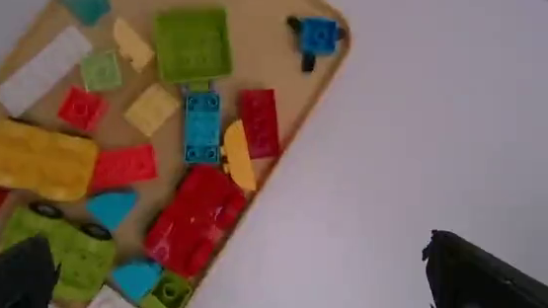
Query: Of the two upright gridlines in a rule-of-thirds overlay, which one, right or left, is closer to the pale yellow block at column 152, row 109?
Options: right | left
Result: left
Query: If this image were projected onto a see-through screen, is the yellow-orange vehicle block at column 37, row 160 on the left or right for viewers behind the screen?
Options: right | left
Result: right
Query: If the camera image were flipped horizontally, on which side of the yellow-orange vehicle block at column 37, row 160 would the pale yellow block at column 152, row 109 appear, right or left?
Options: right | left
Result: left
